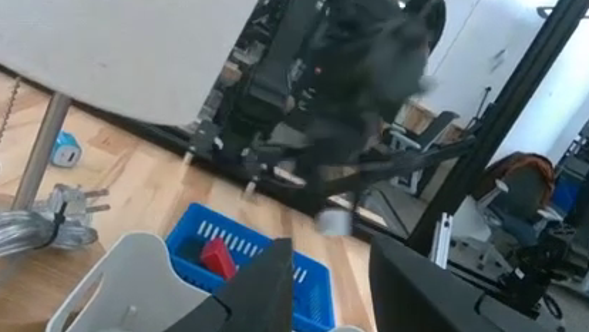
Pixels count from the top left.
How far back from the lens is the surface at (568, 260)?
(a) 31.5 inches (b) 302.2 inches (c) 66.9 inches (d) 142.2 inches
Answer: a
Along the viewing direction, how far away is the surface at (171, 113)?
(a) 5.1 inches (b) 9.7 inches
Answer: b
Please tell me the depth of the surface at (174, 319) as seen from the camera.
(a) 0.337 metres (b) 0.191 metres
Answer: a
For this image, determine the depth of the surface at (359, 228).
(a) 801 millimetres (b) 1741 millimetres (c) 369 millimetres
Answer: a
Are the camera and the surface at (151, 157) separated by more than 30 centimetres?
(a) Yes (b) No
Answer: a
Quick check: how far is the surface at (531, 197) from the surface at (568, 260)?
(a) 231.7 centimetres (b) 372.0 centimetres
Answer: b
